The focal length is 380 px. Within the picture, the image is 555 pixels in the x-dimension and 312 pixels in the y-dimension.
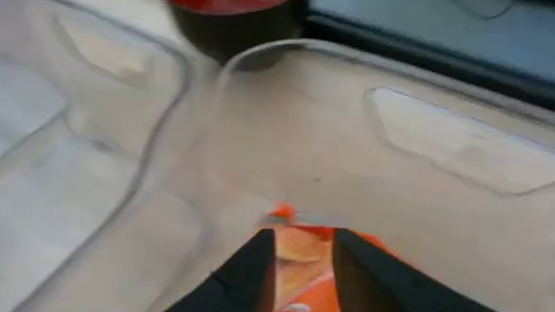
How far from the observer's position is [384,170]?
0.240m

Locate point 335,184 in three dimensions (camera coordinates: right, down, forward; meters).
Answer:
(0.036, 0.018, 0.235)

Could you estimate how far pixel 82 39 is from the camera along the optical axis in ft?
1.195

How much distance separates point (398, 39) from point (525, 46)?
1.494m

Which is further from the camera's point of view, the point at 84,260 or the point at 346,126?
the point at 346,126

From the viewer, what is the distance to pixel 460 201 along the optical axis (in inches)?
8.71

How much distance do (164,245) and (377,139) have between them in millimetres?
155

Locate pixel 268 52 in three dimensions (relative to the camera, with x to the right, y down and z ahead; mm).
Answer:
(-7, -75, 278)

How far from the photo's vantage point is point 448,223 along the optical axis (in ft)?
0.697

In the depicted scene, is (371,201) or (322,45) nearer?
(371,201)

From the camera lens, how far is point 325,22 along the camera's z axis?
0.319 meters

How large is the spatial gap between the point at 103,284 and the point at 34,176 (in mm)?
108

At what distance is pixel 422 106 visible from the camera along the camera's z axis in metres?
0.276

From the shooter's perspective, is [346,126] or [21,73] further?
[21,73]

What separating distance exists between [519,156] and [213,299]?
0.802 ft

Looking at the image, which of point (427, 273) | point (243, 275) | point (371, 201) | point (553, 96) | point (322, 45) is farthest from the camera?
point (322, 45)

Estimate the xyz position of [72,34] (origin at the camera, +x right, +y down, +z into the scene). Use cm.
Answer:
(-20.5, -12.2, 37.3)

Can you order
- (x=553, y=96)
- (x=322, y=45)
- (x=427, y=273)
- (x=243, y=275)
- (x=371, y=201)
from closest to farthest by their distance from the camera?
(x=243, y=275) → (x=427, y=273) → (x=371, y=201) → (x=553, y=96) → (x=322, y=45)

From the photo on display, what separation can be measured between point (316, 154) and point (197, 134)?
87mm

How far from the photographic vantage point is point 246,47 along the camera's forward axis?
0.266m

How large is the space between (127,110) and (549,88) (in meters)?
0.305

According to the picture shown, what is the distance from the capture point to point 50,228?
225mm

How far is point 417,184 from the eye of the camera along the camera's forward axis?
0.760ft
